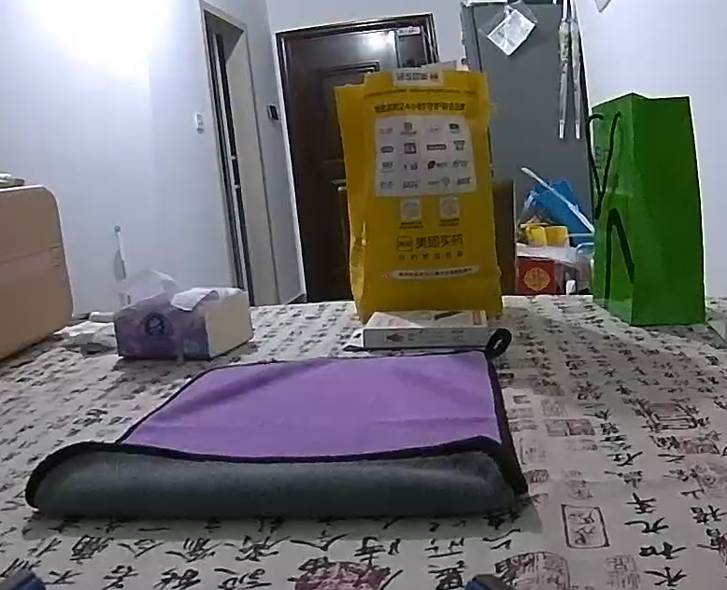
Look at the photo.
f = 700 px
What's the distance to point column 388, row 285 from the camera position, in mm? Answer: 841 mm
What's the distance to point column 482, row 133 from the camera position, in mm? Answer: 834 mm
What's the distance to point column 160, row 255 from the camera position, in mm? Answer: 3184 mm
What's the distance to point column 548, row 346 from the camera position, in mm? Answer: 709 mm
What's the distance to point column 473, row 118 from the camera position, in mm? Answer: 824 mm
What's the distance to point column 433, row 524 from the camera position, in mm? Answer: 352 mm
